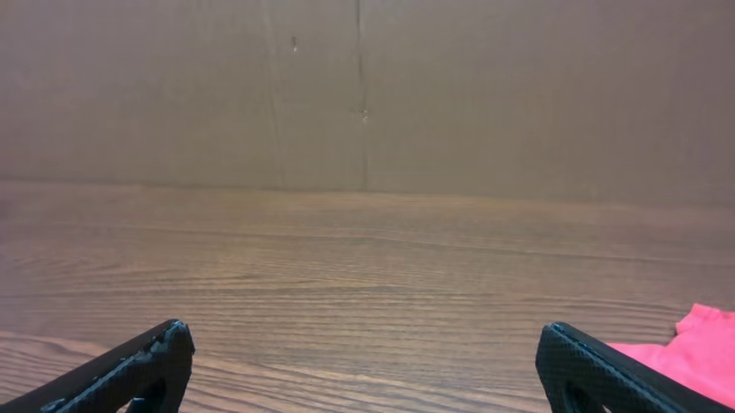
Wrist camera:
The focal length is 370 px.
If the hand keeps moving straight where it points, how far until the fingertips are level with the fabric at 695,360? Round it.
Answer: 0.15 metres.
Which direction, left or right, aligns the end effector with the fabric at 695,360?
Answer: Right.
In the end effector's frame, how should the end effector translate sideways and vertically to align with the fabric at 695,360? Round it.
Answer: Right by 0.27 metres / down by 0.17 metres.
